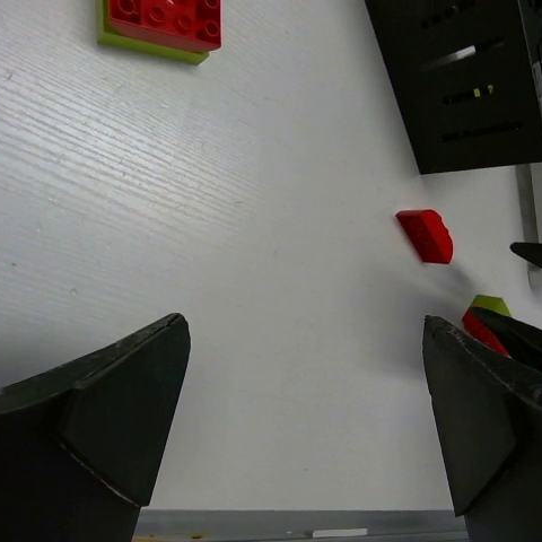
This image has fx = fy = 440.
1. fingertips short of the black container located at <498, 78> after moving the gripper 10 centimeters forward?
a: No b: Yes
b: Yes
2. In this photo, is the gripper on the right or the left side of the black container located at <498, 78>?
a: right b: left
b: left
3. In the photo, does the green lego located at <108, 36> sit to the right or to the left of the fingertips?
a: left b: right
a: left
